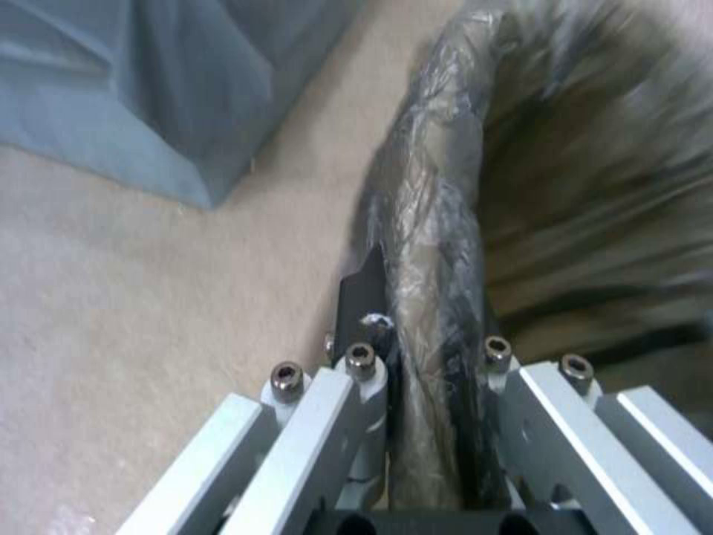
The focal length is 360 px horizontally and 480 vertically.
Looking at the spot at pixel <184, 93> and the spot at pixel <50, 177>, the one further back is the spot at pixel <50, 177>.
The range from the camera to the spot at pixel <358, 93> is 28.0 inches.
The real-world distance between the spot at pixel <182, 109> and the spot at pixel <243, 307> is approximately 7.5 inches.
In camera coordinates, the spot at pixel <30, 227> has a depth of 23.1 inches.
